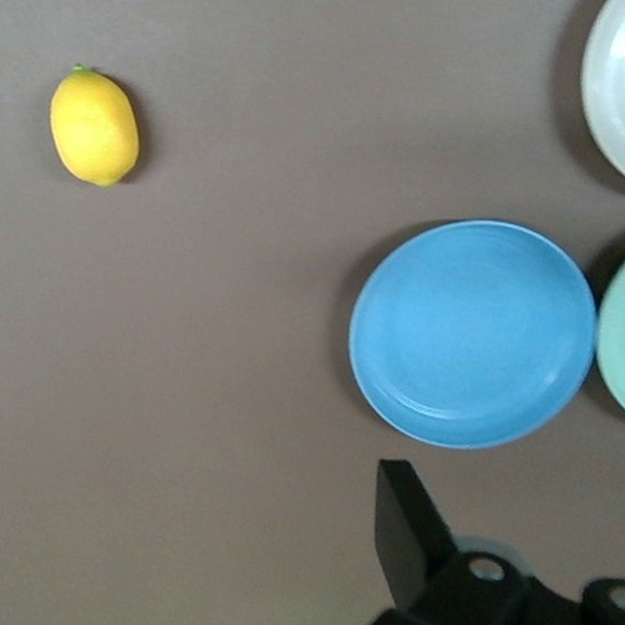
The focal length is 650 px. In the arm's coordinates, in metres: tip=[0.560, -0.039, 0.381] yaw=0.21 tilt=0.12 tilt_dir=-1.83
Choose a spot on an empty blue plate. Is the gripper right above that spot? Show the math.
Empty blue plate: pixel (472, 335)
Spot straight below the gripper: (240, 229)
Gap right in the picture ~ 0.195 m
Gap up in the picture ~ -0.094 m
Picture right, in the arm's axes = (cos(yaw), sin(yaw)) = (cos(0.21), sin(0.21)) = (0.978, 0.208)
Picture up, in the arm's axes = (-sin(yaw), cos(yaw)) = (-0.208, 0.978)
Move = gap right * picture right + gap up * picture up = 0.195 * (0.978, 0.208) + (-0.094) * (-0.208, 0.978) = (0.210, -0.051) m
New position = tip + move = (0.560, -0.039) + (0.210, -0.051) = (0.770, -0.090) m
Distance to move = sqrt(0.210**2 + (-0.051)**2) = 0.216 m
Lined up (within 0.02 m)? 0.216 >= 0.02, so no
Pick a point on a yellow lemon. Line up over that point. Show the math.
Yellow lemon: pixel (94, 129)
Spot straight below the gripper: (240, 229)
Gap right in the picture ~ -0.102 m
Gap up in the picture ~ 0.086 m
Picture right, in the arm's axes = (cos(yaw), sin(yaw)) = (cos(0.21), sin(0.21)) = (0.978, 0.208)
Picture up, in the arm's axes = (-sin(yaw), cos(yaw)) = (-0.208, 0.978)
Move = gap right * picture right + gap up * picture up = -0.102 * (0.978, 0.208) + 0.086 * (-0.208, 0.978) = (-0.118, 0.063) m
New position = tip + move = (0.560, -0.039) + (-0.118, 0.063) = (0.442, 0.024) m
Distance to move = sqrt((-0.118)**2 + 0.063**2) = 0.134 m
Lined up to begin with (within 0.02 m)? 0.134 >= 0.02, so no
